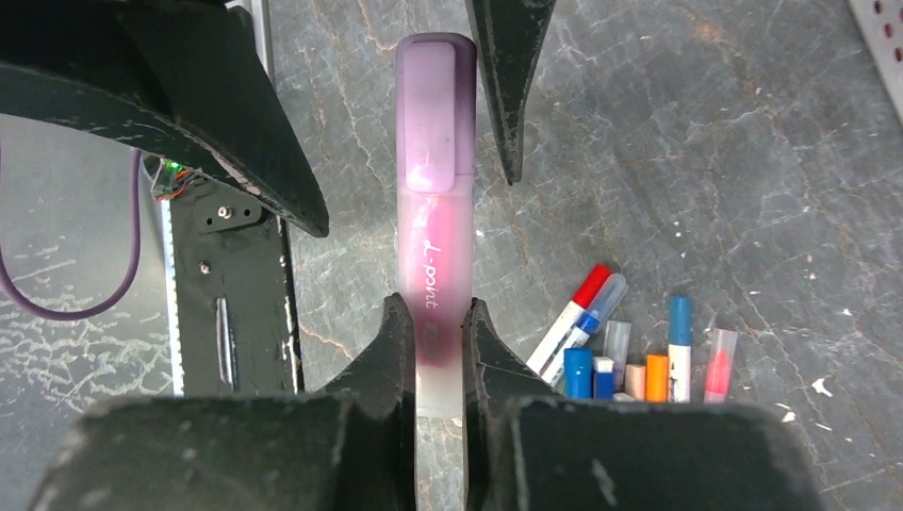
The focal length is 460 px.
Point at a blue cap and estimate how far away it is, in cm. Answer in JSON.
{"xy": [682, 303], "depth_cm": 28.3}
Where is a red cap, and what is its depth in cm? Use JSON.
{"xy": [600, 274], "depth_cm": 30.1}
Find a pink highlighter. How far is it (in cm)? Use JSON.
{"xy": [433, 55], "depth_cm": 12.5}
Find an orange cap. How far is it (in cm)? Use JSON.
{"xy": [656, 361], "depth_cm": 28.7}
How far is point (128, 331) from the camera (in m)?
0.424
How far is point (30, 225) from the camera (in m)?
0.476
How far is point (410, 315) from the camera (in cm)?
13.5
